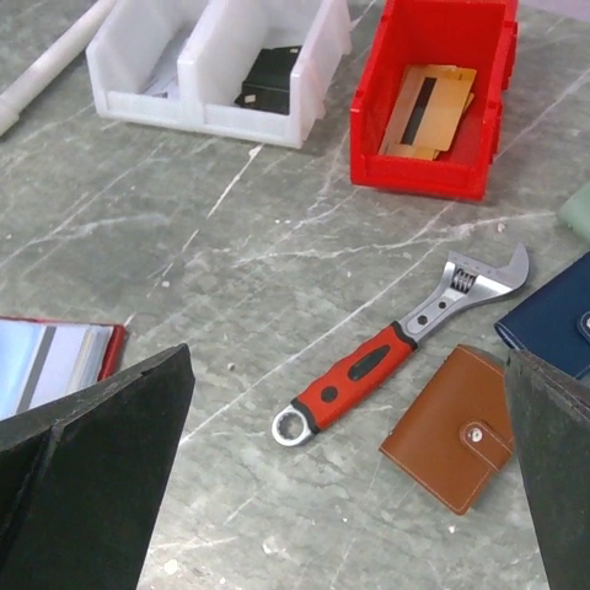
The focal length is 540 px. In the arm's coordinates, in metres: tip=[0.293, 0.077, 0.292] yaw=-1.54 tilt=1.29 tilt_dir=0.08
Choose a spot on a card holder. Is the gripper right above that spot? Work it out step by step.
Card holder: pixel (449, 441)
Where the gripper would land: (422, 464)
Error right in the picture ≈ 0.019 m
Error up in the picture ≈ 0.015 m
Picture right, in the arm's axes = (cos(yaw), sin(yaw)) = (cos(-1.54), sin(-1.54)) = (0.031, -1.000)
Picture up, in the arm's axes = (-sin(yaw), cos(yaw)) = (1.000, 0.031)
Move = error right × picture right + error up × picture up = 0.019 × (0.031, -1.000) + 0.015 × (1.000, 0.031) = (0.016, -0.019) m
Goal = tip + move = (0.293, 0.077) + (0.016, -0.019) = (0.309, 0.058) m
Distance to move = √(0.016² + (-0.019)²) = 0.025 m
Lined up (within 0.02 m)? 0.025 ≥ 0.02, so no
